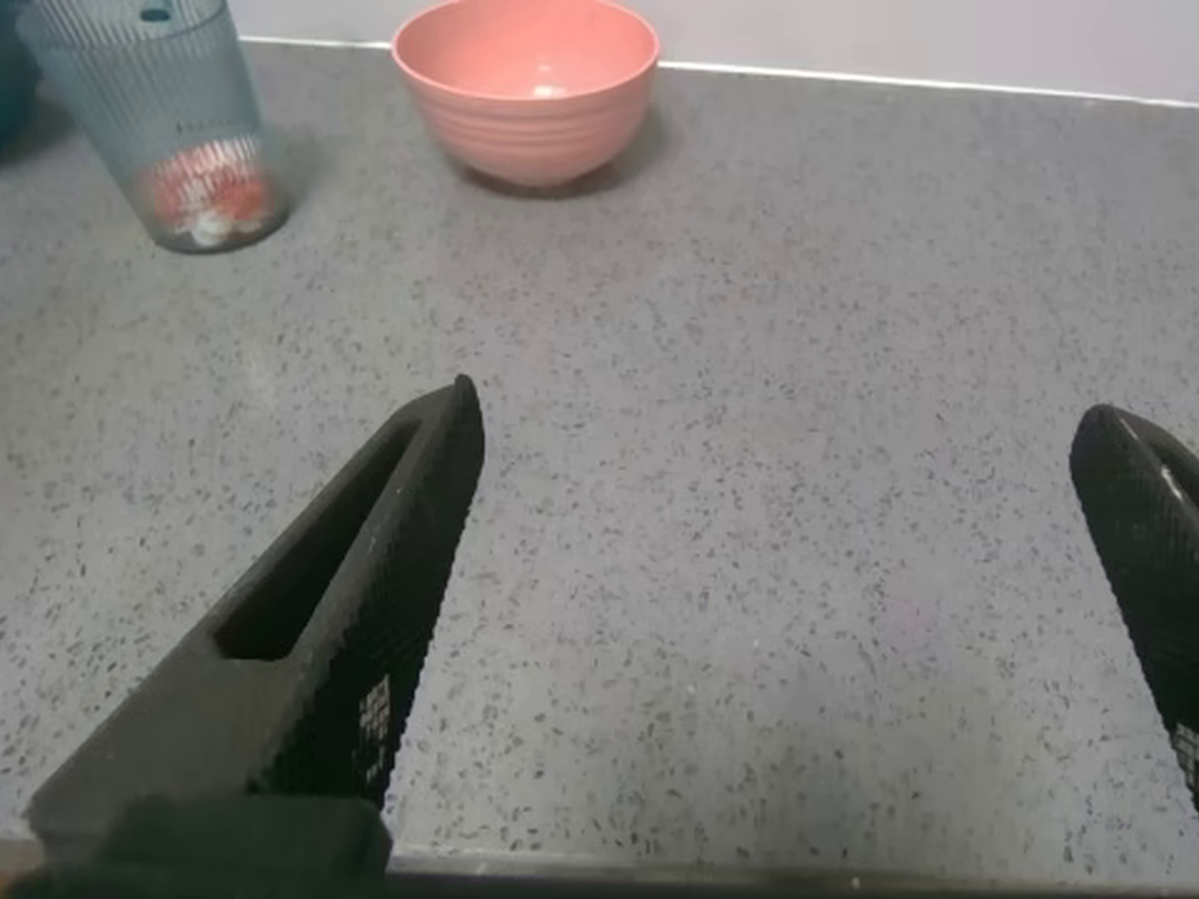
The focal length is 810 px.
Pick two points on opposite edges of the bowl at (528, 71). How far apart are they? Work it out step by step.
Physical span: about 12.5 cm
Edges: (410, 93), (648, 93)
Apparent span = 648 - 410 = 238 px
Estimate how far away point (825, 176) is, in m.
0.52
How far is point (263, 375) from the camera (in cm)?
36.7
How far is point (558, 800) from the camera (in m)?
0.25
